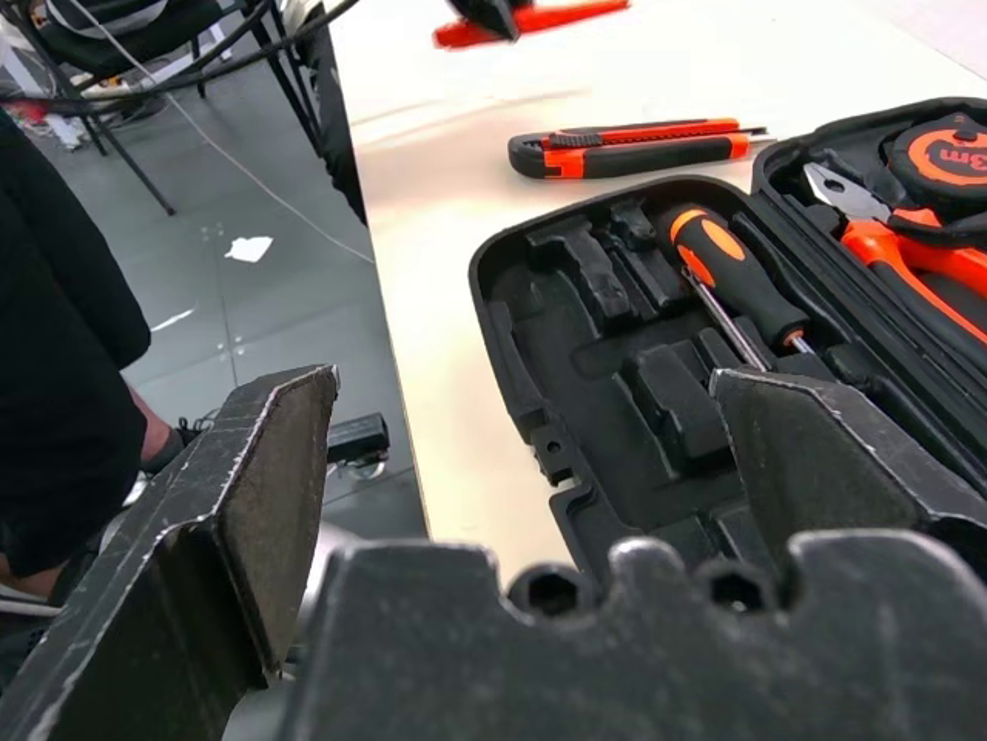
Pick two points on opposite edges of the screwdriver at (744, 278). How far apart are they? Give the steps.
Actual span ≈ 2.1 cm
Edge pixels: (722, 298), (760, 265)
Apparent span = √((760 - 722)² + (298 - 265)²) = 50 px
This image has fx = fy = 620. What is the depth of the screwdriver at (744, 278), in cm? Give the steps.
Distance = focal length · actual span / apparent span = 620 · 2.1 / 50 = 26.0 cm
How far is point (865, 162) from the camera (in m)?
0.292
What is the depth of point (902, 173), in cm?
27.9
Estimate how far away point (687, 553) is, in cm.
19.8
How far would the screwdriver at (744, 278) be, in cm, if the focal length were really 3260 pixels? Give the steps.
Distance = focal length · actual span / apparent span = 3260 · 2.1 / 50 = 136.9 cm
